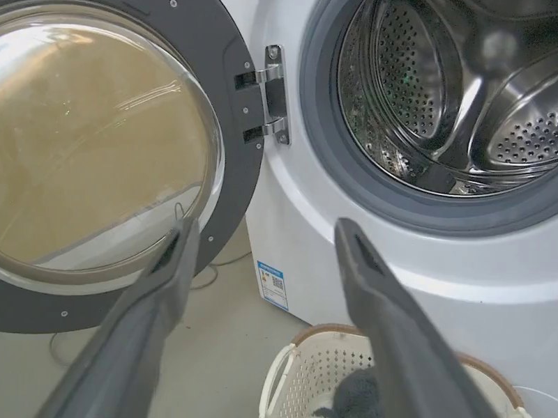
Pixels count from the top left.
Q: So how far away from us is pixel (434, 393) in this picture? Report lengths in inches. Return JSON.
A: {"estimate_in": 2.5}
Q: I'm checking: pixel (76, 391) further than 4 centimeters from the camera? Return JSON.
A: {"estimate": true}
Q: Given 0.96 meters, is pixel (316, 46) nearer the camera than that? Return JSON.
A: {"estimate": true}
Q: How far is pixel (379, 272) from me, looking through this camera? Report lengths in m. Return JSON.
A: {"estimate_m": 0.091}
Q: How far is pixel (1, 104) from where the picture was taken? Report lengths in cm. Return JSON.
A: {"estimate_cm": 30.1}
